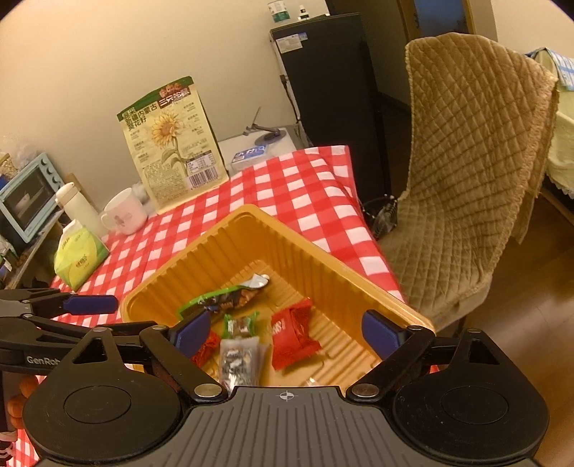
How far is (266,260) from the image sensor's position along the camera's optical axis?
13.51 inches

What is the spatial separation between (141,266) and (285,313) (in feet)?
1.05

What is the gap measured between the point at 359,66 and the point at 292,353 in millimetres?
882

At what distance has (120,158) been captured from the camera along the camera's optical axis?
112.0cm

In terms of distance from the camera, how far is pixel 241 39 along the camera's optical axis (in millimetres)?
851

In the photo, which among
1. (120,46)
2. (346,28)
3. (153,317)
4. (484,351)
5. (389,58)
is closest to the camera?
(484,351)

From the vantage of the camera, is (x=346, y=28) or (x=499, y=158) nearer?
(x=499, y=158)

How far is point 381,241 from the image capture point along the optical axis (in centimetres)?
74.3

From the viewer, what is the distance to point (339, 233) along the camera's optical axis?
1.146 feet

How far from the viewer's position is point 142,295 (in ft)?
0.97

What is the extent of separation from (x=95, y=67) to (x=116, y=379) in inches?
54.66

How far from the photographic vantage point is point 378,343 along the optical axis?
0.11 m

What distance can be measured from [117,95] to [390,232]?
127.1cm

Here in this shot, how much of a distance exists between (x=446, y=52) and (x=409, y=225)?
1.671 ft

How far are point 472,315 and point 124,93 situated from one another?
70.26 inches

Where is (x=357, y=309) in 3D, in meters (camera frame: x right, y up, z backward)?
(0.059, -0.050, -0.212)

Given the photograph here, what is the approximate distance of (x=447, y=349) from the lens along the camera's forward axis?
0.250 ft

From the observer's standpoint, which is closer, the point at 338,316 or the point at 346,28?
the point at 338,316

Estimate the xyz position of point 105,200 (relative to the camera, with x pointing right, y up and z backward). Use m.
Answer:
(-1.031, 0.272, -1.264)

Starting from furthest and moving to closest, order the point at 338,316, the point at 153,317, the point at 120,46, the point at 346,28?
1. the point at 120,46
2. the point at 346,28
3. the point at 153,317
4. the point at 338,316

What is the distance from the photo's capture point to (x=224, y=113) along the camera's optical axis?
1073mm

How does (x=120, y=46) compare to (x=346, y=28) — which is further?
(x=120, y=46)

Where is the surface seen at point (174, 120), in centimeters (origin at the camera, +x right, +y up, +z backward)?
(-24.0, 27.4, -49.3)
